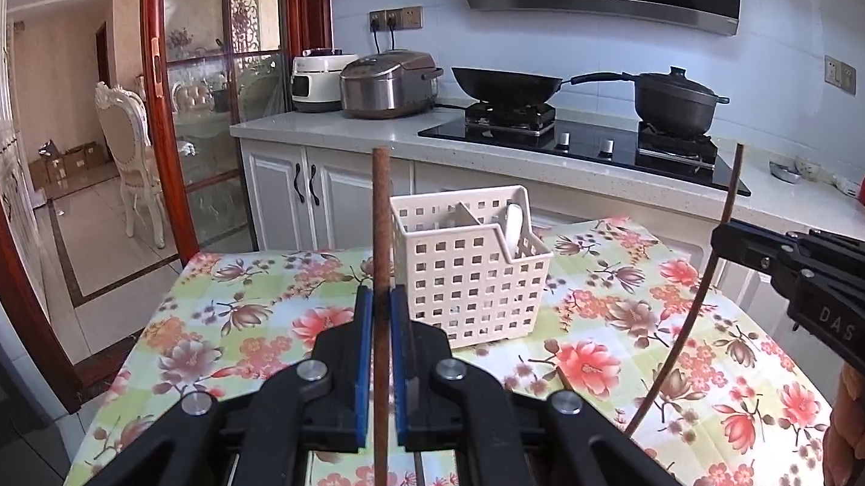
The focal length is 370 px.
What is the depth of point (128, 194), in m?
2.282
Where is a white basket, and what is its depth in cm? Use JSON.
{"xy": [474, 281], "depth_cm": 33.1}
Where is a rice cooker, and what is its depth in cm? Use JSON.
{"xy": [388, 84], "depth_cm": 112.3}
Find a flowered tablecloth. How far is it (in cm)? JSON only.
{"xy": [239, 323], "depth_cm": 42.0}
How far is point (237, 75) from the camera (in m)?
1.455
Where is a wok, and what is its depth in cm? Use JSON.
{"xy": [508, 87], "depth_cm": 85.8}
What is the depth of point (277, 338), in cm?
39.6
